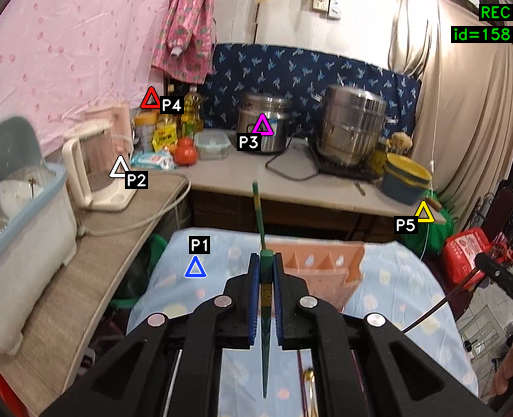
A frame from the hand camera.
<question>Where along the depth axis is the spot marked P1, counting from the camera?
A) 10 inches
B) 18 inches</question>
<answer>B)</answer>
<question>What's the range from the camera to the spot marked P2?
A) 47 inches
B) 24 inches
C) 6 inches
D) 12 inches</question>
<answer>B)</answer>
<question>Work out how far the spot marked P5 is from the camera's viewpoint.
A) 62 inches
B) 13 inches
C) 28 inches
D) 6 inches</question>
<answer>C)</answer>
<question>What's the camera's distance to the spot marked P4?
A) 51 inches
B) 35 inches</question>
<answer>B)</answer>
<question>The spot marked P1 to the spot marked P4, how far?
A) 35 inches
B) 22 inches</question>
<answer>A)</answer>
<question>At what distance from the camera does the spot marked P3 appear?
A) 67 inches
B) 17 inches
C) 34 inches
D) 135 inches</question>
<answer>C)</answer>
